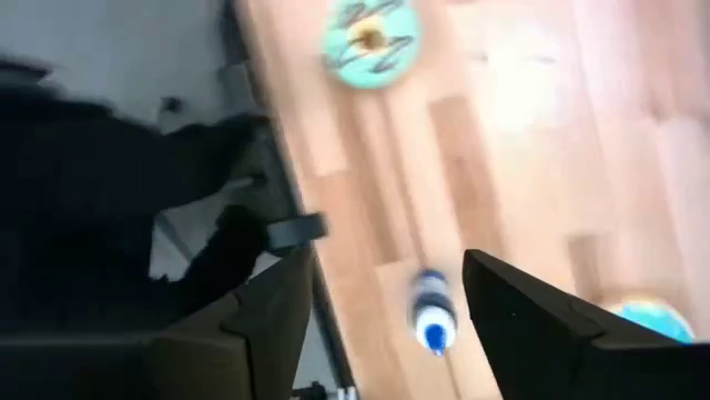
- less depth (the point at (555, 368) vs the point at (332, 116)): point at (555, 368)
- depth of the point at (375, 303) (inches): 14
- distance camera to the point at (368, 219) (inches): 14
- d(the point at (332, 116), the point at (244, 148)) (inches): 4
